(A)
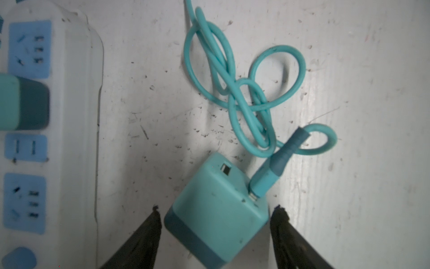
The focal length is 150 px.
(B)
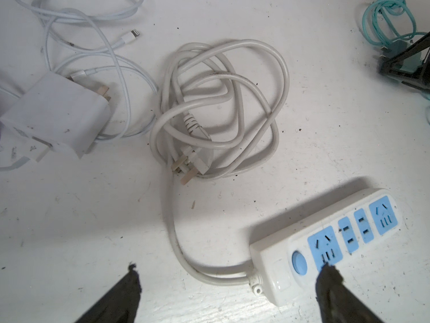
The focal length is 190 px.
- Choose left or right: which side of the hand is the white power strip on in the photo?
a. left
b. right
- b
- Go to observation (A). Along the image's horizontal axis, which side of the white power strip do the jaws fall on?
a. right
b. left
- a
